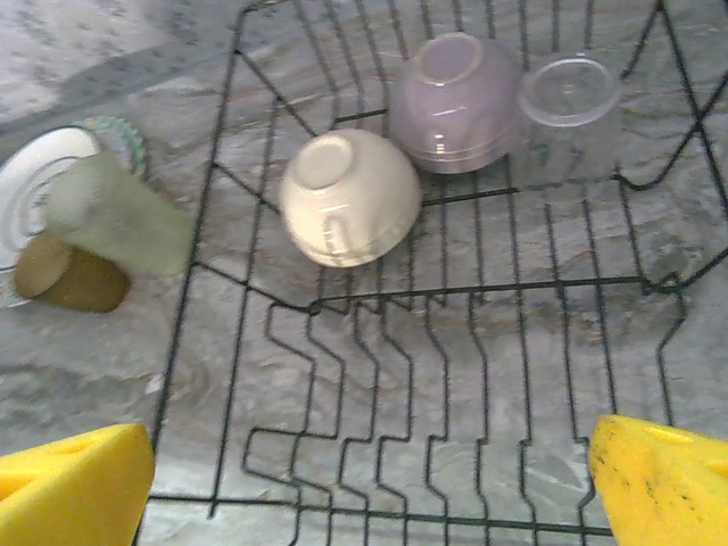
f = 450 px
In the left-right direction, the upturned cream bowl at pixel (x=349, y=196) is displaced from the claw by 1.1 centimetres to the left.
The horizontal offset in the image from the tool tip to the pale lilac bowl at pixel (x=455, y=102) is 6.4 centimetres to the right.
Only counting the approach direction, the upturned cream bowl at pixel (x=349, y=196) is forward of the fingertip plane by 23.5 centimetres.
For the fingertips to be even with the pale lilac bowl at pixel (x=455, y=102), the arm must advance 26.7 centimetres.
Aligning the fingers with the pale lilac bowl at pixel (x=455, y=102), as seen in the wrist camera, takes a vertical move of 4.7 centimetres up.
